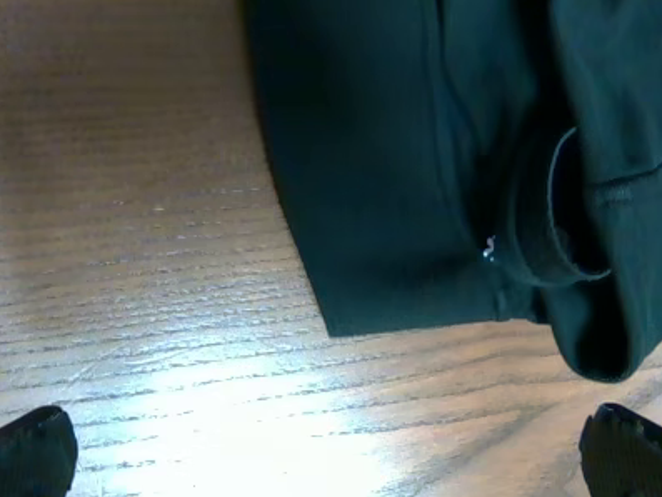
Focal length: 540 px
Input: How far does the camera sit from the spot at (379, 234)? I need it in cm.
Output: 18.8
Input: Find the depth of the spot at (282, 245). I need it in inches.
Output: 7.2
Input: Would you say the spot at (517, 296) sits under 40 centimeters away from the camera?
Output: yep
